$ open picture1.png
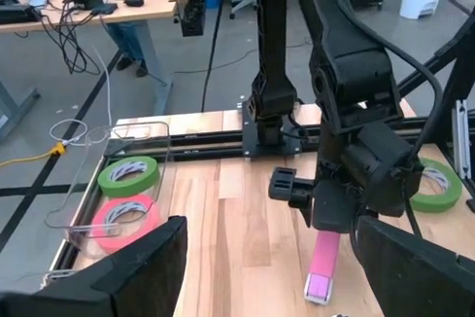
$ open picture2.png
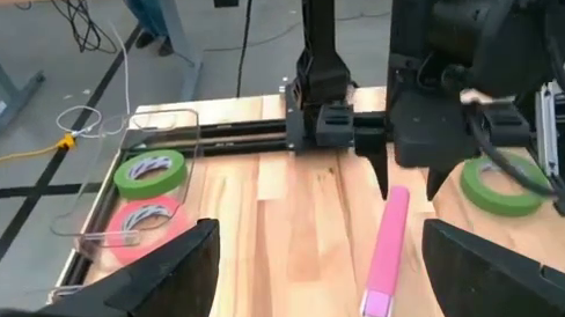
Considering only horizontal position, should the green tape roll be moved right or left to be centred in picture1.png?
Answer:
Right
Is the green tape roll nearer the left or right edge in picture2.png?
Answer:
Left
